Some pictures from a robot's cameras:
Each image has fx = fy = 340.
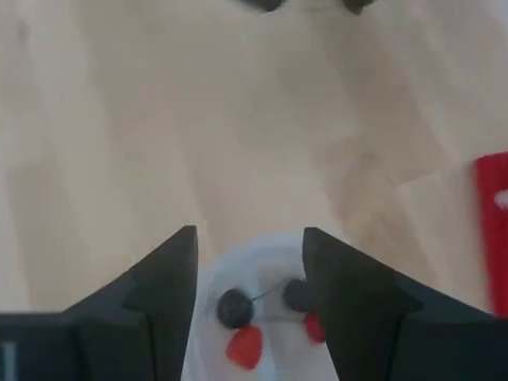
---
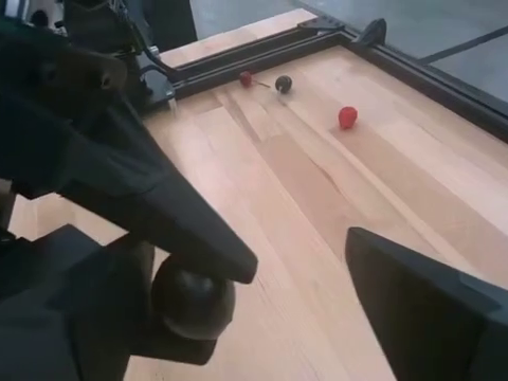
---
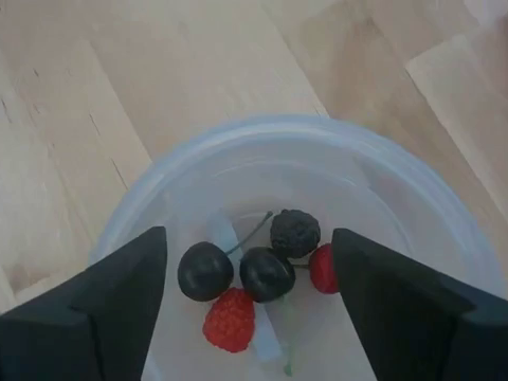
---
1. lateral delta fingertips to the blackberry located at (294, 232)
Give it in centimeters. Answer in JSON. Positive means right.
{"right_cm": 2.1}
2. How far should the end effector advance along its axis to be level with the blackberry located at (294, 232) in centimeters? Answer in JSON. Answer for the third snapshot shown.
{"answer_cm": 3.9}
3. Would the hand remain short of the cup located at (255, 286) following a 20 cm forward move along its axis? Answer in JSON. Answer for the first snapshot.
{"answer": false}
